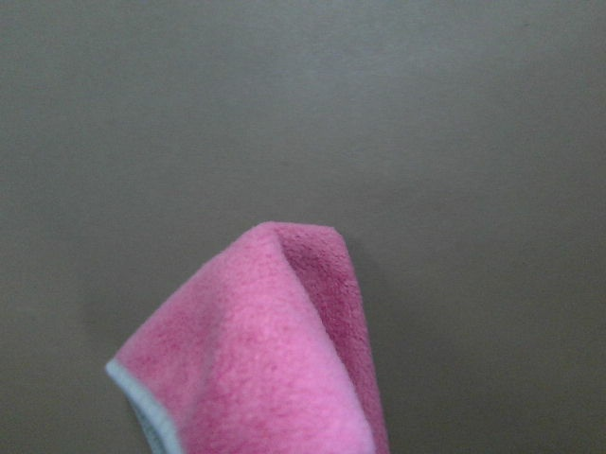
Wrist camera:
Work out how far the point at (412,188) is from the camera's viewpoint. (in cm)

20.3

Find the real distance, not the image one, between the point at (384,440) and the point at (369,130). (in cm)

14.1

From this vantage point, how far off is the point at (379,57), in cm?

20.4

